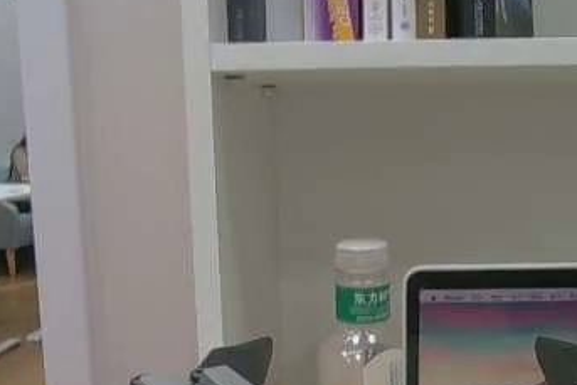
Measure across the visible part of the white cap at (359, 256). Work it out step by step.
Physical span ≈ 3.6 cm
Opposite edges: (335, 256), (387, 256)
Span in pixels = 387 − 335 = 52 px
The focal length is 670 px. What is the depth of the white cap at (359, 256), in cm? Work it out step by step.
Depth = focal length × physical span ÷ span in pixels = 670 × 3.6 ÷ 52 = 46.4 cm
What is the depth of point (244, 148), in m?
0.519
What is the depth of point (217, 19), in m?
0.442
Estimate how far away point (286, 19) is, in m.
0.488
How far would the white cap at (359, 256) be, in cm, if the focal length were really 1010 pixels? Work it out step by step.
Depth = focal length × physical span ÷ span in pixels = 1010 × 3.6 ÷ 52 = 69.9 cm
